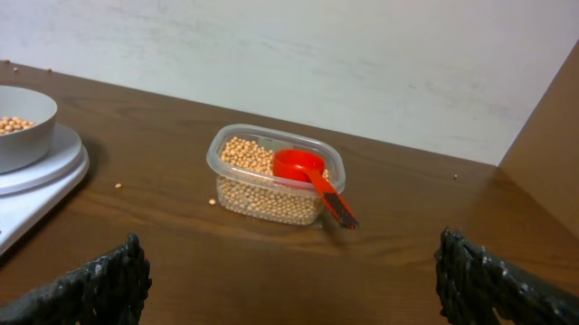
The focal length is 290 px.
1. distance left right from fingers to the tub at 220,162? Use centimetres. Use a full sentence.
To line the gripper up with the tub at 220,162, it needs to move 7.1 centimetres to the left.
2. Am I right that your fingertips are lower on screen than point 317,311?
No.
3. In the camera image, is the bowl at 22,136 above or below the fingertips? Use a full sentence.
In the camera image, the bowl at 22,136 is above the fingertips.
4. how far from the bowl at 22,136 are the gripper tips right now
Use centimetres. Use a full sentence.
The Euclidean distance from the gripper fingertips to the bowl at 22,136 is 29.0 centimetres.
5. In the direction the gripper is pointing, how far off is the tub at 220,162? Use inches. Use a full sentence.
Depth-wise, along the approach, the tub at 220,162 lies in front of the fingers by 8.2 inches.
